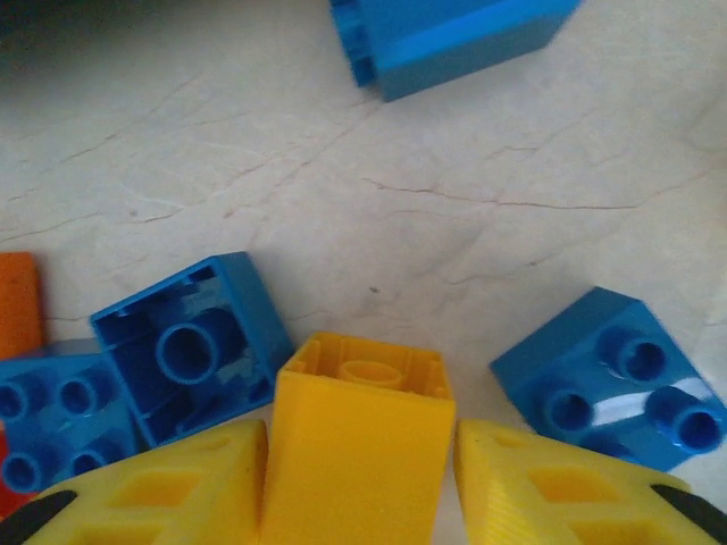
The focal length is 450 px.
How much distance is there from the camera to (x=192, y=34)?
10.6cm

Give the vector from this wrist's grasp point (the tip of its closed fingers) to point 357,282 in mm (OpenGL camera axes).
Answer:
(-1, 33, -15)

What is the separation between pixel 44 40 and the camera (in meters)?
0.11

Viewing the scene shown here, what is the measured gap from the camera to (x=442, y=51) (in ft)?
0.26

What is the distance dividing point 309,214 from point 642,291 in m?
0.08

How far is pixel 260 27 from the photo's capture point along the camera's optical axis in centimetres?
10.4

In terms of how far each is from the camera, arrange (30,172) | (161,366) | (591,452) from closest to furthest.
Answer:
(591,452) < (161,366) < (30,172)

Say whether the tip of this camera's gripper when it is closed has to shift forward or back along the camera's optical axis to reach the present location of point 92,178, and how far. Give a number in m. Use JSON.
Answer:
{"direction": "forward", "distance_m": 0.020}

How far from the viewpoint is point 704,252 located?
98mm

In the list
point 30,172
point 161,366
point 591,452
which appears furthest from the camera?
point 30,172

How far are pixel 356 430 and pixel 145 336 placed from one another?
5.6cm

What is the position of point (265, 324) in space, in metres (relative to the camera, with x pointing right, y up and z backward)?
(-0.020, -0.011, -0.097)

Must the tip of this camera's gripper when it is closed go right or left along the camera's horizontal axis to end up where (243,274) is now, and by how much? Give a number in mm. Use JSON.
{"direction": "left", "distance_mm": 26}

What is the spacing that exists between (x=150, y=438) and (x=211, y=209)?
5.4 centimetres

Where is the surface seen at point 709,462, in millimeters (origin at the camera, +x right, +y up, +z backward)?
(82, -44, -103)

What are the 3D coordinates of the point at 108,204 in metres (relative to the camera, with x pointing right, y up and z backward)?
(-0.063, 0.018, -0.113)

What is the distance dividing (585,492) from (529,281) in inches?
1.86

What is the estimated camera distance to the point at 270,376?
3.47 inches

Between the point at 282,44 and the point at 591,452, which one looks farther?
the point at 282,44

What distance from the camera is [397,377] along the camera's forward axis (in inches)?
3.48

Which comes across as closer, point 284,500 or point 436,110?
point 284,500

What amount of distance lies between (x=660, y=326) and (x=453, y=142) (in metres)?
0.06

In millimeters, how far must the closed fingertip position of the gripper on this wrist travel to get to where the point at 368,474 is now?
17

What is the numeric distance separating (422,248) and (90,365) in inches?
3.09

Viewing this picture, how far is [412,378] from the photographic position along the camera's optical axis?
0.10 metres

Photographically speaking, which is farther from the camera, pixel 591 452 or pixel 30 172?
pixel 30 172

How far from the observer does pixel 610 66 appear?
9.6 cm
